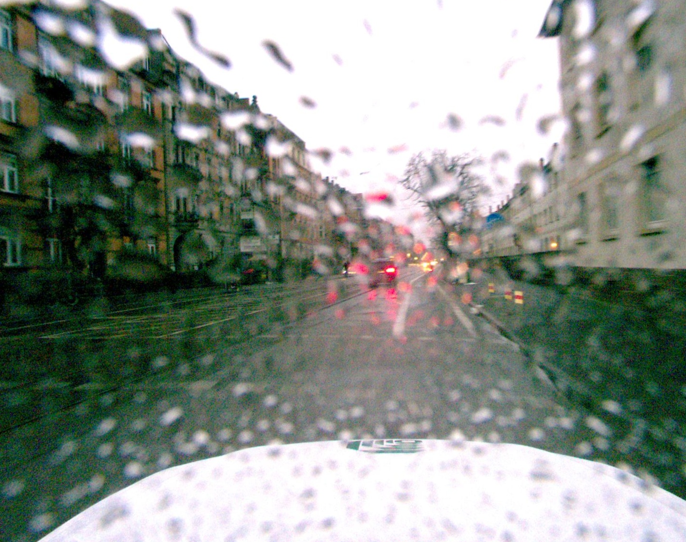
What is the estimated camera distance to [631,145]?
35.3ft

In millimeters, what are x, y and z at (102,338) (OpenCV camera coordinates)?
(-5678, 1588, 11578)

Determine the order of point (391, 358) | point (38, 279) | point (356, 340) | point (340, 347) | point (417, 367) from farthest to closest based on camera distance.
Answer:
point (38, 279), point (356, 340), point (340, 347), point (391, 358), point (417, 367)

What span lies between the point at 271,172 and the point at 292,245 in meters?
11.1

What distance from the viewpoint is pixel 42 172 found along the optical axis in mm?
22262

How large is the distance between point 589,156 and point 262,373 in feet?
41.1

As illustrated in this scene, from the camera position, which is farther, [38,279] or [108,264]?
[108,264]

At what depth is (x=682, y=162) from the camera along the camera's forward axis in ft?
27.7

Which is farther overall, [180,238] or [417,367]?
[180,238]

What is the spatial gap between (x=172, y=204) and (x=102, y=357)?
3113cm

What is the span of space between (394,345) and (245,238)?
35.6 metres

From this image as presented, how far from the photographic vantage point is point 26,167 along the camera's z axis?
2387 cm

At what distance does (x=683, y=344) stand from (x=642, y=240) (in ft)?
14.1

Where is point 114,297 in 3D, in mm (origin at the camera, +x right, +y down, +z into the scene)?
(-11288, 1281, 24189)

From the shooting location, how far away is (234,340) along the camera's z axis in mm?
9970

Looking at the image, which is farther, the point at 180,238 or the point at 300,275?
the point at 300,275

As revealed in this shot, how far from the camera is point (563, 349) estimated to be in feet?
25.2

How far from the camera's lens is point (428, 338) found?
30.9 feet

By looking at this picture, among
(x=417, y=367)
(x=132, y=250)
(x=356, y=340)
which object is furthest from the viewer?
(x=132, y=250)

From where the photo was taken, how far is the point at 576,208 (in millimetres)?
15674

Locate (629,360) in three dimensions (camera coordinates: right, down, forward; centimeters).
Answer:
(415, 127, 641)

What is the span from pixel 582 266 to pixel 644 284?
4944mm

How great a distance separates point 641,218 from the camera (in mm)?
10470
